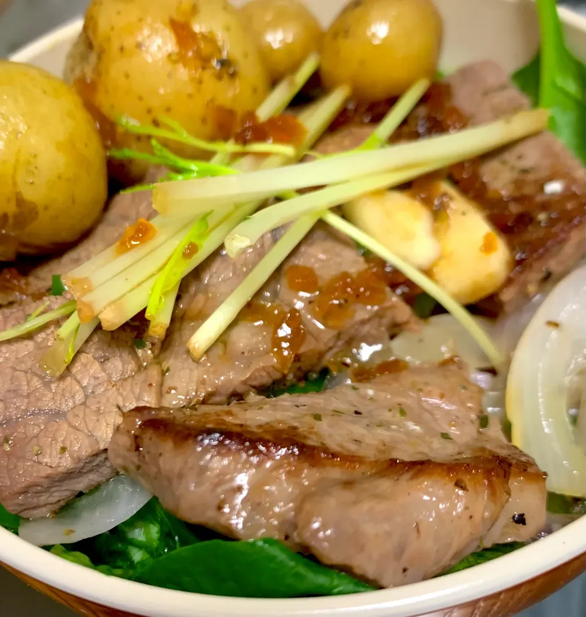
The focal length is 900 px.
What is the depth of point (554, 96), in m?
0.199
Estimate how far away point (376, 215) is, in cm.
17.8
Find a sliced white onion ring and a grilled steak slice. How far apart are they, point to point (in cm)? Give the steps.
Sliced white onion ring: pixel (88, 513), depth ~ 16.1 cm
Grilled steak slice: pixel (340, 471), depth ~ 14.1 cm
Difference in the image plane ~ 4.5 cm
Depth difference = 16.1 - 14.1 = 2.0 cm
Total distance = sqrt(difference in the image plane**2 + depth difference**2) = sqrt(4.5**2 + 2.0**2) = 4.9 cm
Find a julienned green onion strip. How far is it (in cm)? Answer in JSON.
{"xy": [341, 168], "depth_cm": 17.4}
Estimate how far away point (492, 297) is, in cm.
18.1
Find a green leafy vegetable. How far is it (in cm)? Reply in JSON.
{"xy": [246, 571], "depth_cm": 13.5}
